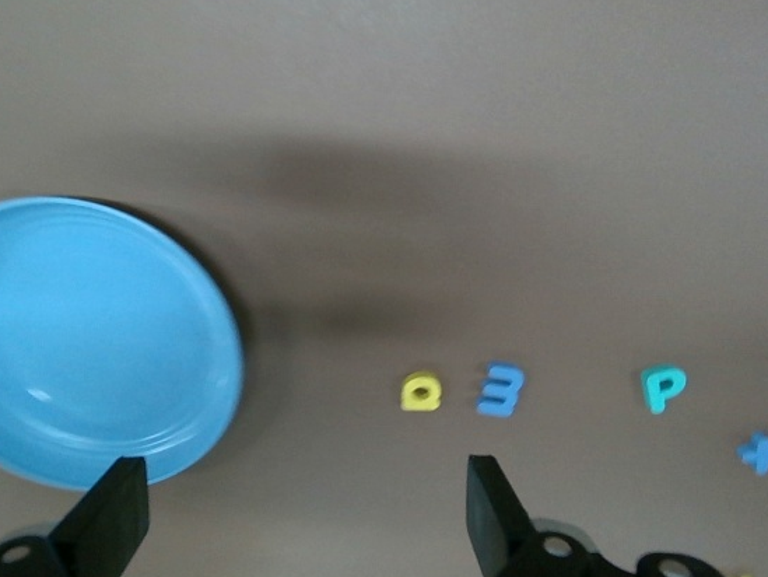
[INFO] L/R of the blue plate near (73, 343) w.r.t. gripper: Left
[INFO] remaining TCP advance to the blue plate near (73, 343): 7 inches
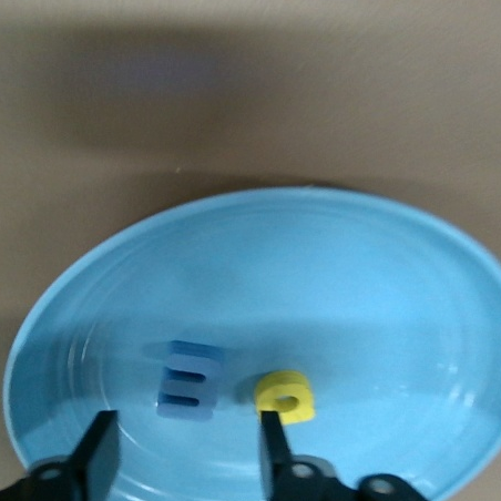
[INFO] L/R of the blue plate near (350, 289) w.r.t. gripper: Right
